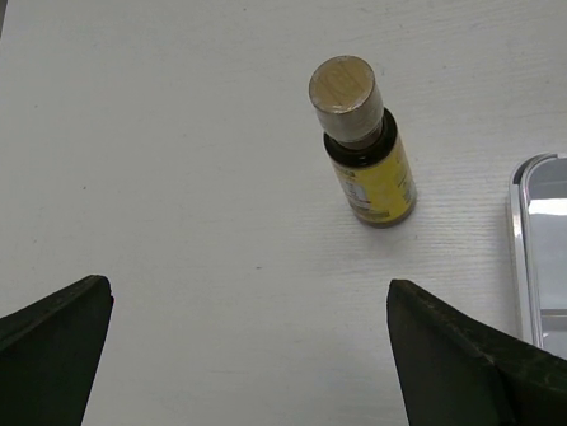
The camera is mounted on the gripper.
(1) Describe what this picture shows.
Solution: A small capped bottle stands on a pale surface beside part of a silvery-grey tray, with two dark gripper fingers at the bottom.
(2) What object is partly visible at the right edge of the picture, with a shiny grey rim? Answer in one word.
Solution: Tray
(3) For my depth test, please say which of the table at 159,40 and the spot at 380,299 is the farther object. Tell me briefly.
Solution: The more distant is the table at 159,40.
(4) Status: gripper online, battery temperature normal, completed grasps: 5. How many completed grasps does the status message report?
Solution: 5 completed grasps
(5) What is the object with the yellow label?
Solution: It is a small dark bottle with a cap on top.
